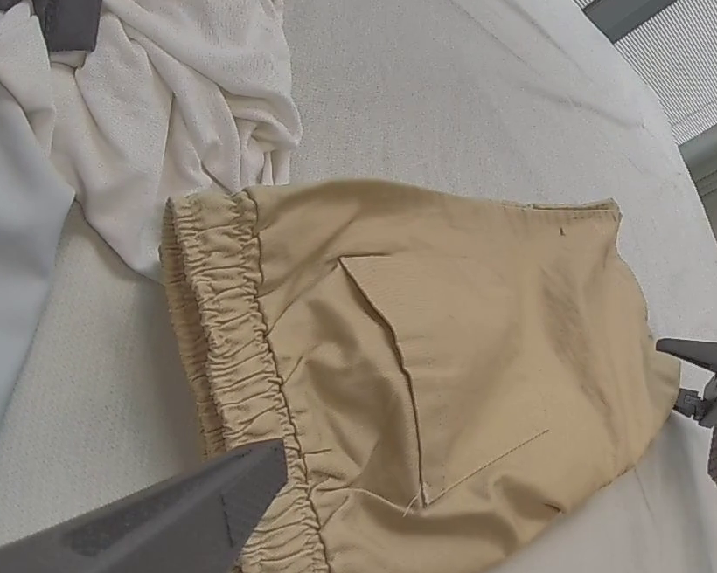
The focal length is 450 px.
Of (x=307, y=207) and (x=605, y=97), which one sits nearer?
(x=307, y=207)

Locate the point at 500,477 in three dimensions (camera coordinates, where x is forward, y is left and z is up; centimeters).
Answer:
(20.8, -6.4, -9.5)

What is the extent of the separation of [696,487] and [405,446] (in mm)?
439

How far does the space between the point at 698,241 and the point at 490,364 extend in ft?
2.906

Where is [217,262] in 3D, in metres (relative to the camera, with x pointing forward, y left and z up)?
(0.167, 0.051, 0.008)

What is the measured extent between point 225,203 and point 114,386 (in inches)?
3.25

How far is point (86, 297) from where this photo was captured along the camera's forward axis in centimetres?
17.7

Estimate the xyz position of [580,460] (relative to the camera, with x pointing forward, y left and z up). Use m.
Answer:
(0.244, -0.126, -0.109)

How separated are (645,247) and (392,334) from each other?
0.536m

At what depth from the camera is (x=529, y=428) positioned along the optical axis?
0.246 m

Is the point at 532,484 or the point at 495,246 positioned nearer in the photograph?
the point at 532,484

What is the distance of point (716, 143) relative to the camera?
4.336 feet

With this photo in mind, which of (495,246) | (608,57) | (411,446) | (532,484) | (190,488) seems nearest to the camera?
(190,488)

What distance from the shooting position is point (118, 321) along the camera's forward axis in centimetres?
18.3

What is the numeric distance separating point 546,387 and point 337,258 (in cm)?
16.3

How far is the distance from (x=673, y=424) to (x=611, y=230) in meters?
0.231

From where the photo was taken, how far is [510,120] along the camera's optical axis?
43.8 cm

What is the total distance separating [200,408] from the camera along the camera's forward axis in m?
0.163

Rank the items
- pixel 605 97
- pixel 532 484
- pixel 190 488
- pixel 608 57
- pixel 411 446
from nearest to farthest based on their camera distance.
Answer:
pixel 190 488 → pixel 411 446 → pixel 532 484 → pixel 605 97 → pixel 608 57

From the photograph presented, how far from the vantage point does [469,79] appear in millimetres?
417

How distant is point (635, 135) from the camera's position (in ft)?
2.529

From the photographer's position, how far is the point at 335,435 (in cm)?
18.0

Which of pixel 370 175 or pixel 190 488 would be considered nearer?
pixel 190 488
